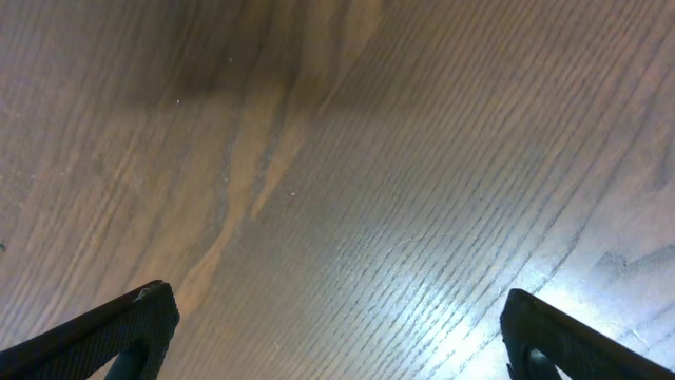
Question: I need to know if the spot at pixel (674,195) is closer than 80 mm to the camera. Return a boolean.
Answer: false

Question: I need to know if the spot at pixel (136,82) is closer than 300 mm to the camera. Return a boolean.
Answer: true

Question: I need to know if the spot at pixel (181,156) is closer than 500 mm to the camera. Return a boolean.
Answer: true

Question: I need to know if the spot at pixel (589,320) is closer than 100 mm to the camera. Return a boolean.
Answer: false

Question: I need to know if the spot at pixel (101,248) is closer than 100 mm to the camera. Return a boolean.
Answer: false

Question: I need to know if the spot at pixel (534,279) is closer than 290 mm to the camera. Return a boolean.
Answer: true

